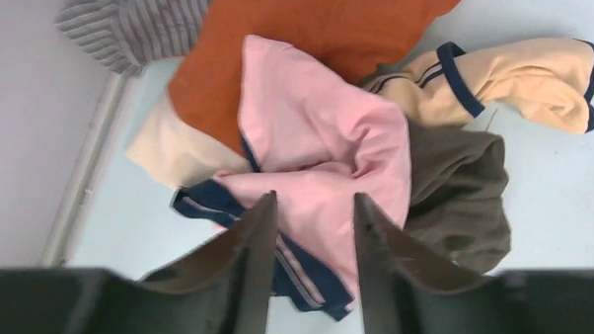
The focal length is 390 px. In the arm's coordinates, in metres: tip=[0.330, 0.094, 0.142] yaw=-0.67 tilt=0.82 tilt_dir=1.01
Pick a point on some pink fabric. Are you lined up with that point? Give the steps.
Pink fabric: at (328, 140)
Spot straight below the gripper: (329, 177)
Gap right in the image ≈ -0.002 m
Gap up in the image ≈ 0.020 m
Image right, in the arm's axes = (cos(yaw), sin(yaw)) = (cos(-0.67), sin(-0.67)) = (0.784, -0.621)
Image up, in the arm's axes = (-sin(yaw), cos(yaw)) = (0.621, 0.784)
Move = gap right × image right + gap up × image up = -0.002 × (0.784, -0.621) + 0.020 × (0.621, 0.784) = (0.011, 0.017) m
Goal = tip + move = (0.330, 0.094) + (0.011, 0.017) = (0.341, 0.111) m
Length of the move = √(0.011² + 0.017²) = 0.02025 m
Lined up (within 0.02 m)? 0.02025 ≥ 0.02, so no
